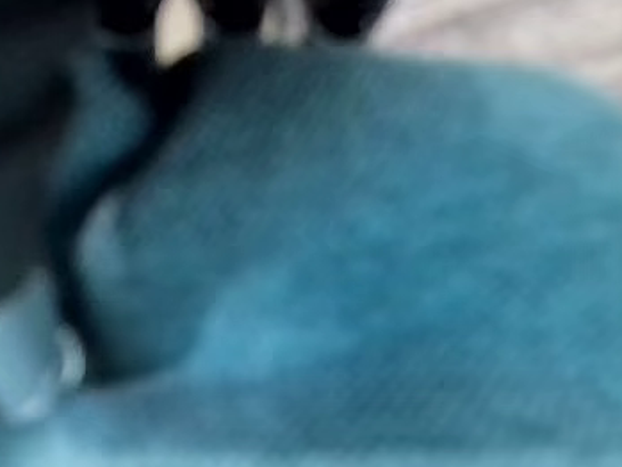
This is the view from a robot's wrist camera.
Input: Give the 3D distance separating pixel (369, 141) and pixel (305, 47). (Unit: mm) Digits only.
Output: 20
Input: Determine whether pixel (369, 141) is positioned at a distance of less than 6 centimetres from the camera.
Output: no
